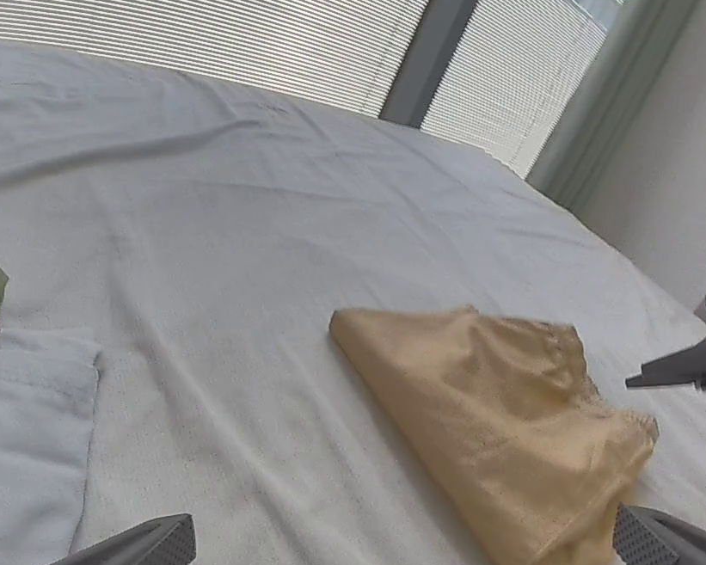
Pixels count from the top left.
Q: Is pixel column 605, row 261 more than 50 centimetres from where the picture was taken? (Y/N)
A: Y
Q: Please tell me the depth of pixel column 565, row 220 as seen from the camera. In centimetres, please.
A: 121.4 centimetres
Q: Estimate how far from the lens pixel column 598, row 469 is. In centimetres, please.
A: 28.2 centimetres
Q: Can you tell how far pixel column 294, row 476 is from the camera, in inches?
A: 10.7 inches
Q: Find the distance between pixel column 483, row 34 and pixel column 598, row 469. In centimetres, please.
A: 154.1 centimetres
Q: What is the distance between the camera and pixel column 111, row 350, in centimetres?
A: 29.7 centimetres
